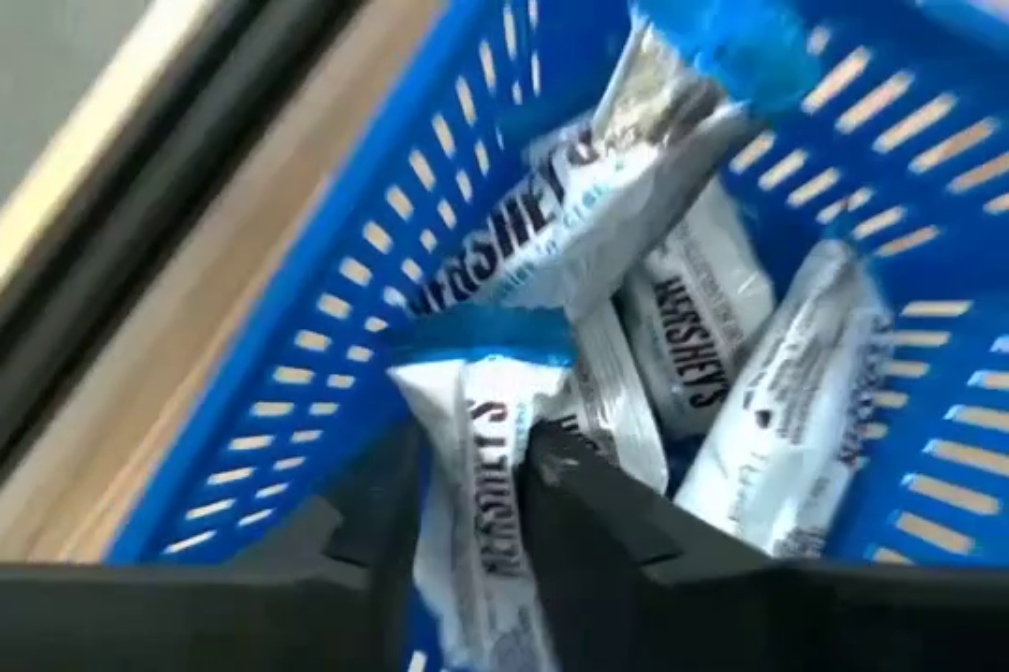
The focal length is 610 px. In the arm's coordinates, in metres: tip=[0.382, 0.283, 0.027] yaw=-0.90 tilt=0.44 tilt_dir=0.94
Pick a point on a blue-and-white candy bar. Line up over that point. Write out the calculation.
Blue-and-white candy bar: pixel (483, 467)
Where the gripper would land: (473, 447)
Offset right in the image ~ 0.002 m
Offset up in the image ~ -0.002 m
Image right, in the arm's axes = (cos(yaw), sin(yaw)) = (cos(-0.90), sin(-0.90)) = (0.622, -0.783)
Image up, in the arm's axes = (-sin(yaw), cos(yaw)) = (0.783, 0.622)
Move = offset right * image right + offset up * image up = 0.002 * (0.622, -0.783) + (-0.002) * (0.783, 0.622) = (0.000, -0.003) m
New position = tip + move = (0.382, 0.283) + (0.000, -0.003) = (0.382, 0.280) m
Length of the move = sqrt(0.000**2 + (-0.003)**2) = 0.003 m
Lined up to begin with (within 0.02 m)? 0.003 < 0.02, so yes
